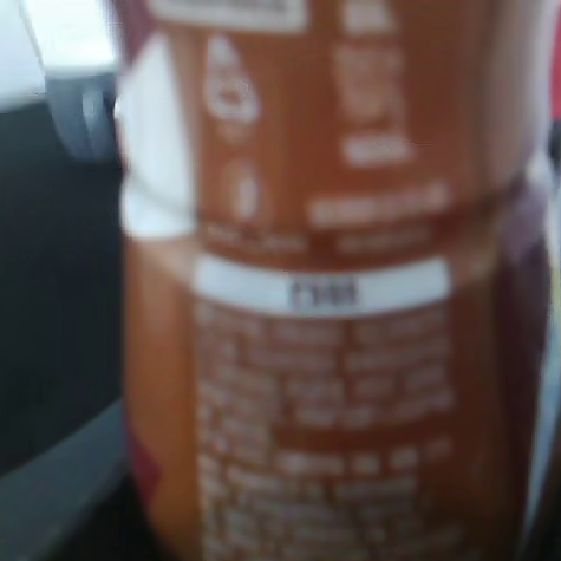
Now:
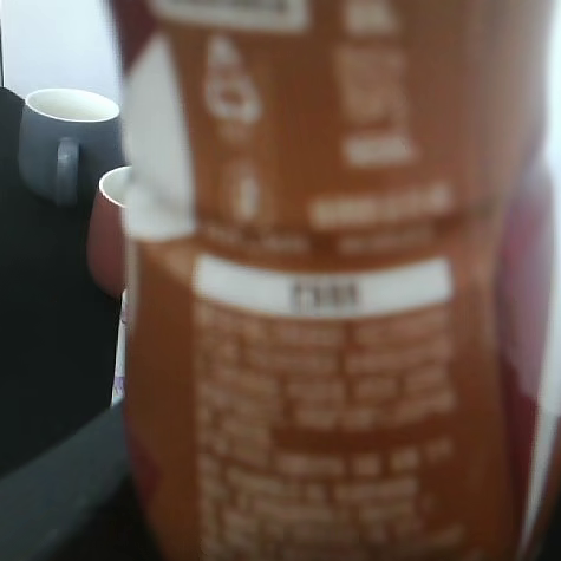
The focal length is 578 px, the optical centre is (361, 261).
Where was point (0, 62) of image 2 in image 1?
[36, 40]
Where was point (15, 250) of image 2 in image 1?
[58, 204]
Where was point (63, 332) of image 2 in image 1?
[107, 271]
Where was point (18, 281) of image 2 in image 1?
[60, 231]
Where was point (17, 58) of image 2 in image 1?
[49, 31]
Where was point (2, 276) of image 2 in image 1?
[44, 229]
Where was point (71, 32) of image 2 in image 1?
out of view
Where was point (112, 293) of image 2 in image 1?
hidden
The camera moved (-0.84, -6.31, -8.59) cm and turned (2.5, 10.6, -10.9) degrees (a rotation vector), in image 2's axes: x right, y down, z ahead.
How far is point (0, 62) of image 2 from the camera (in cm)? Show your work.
Match in image 1: (36, 40)
Lens distortion: small
Corrected for the turn = (36, 40) rotated by (-2.5, -10.6, 10.9) degrees = (-60, -31)
Disparity in y = -31 − 62 = -93 px
Pixels from centre = -31 − 261 = -292 px
Depth = (focal length × move down − pixels from centre × move ahead) / disparity = (578 × (-6.31) − (-292) × (-8.59)) / (-93) = (-3647.18 − 2508.28) / (-93) = -6155.46 / (-93) = 66.2 cm
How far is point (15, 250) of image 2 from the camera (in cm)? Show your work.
Match in image 1: (58, 204)
Lens distortion: small
Corrected for the turn = (58, 204) rotated by (-2.5, -10.6, 10.9) degrees = (-75, 150)
Disparity in y = 150 − 250 = -100 px
Pixels from centre = 150 − 261 = -111 px
Depth = (focal length × move down − pixels from centre × move ahead) / disparity = (578 × (-6.31) − (-111) × (-8.59)) / (-100) = (-3647.18 − 953.49) / (-100) = -4600.67 / (-100) = 46.0 cm
